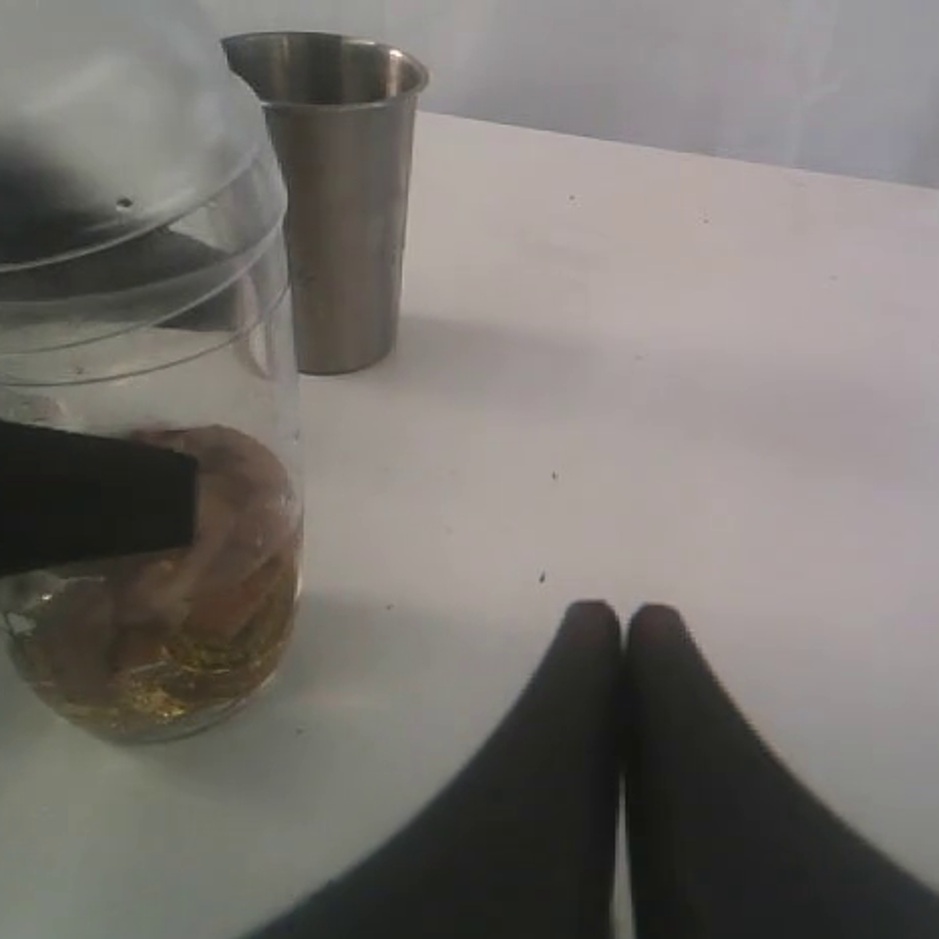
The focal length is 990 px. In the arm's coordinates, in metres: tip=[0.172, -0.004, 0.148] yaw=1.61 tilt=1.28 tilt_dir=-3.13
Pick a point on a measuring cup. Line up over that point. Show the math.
Measuring cup: pixel (342, 232)
Spot straight below the gripper: below the image
Gap right in the image ≈ -0.100 m
Gap up in the image ≈ 0.291 m
Image right, in the arm's axes = (cos(yaw), sin(yaw)) = (cos(1.61), sin(1.61)) = (-0.039, 0.999)
Image up, in the arm's axes = (-sin(yaw), cos(yaw)) = (-0.999, -0.039)
Move = gap right × image right + gap up × image up = -0.100 × (-0.039, 0.999) + 0.291 × (-0.999, -0.039) = (-0.287, -0.111) m
Goal = tip + move = (0.172, -0.004) + (-0.287, -0.111) = (-0.115, -0.115) m
Distance to move = √((-0.287)² + (-0.111)²) = 0.308 m
Lined up before the move (within 0.02 m)? 0.308 ≥ 0.02, so no
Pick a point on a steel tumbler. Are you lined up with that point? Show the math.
Steel tumbler: pixel (344, 192)
Spot straight below the gripper: below the image
Gap right in the image ≈ -0.097 m
Gap up in the image ≈ 0.288 m
Image right, in the arm's axes = (cos(yaw), sin(yaw)) = (cos(1.61), sin(1.61)) = (-0.039, 0.999)
Image up, in the arm's axes = (-sin(yaw), cos(yaw)) = (-0.999, -0.039)
Move = gap right × image right + gap up × image up = -0.097 × (-0.039, 0.999) + 0.288 × (-0.999, -0.039) = (-0.284, -0.108) m
Goal = tip + move = (0.172, -0.004) + (-0.284, -0.108) = (-0.112, -0.112) m
Distance to move = √((-0.284)² + (-0.108)²) = 0.304 m
Lined up (within 0.02 m)? 0.304 ≥ 0.02, so no
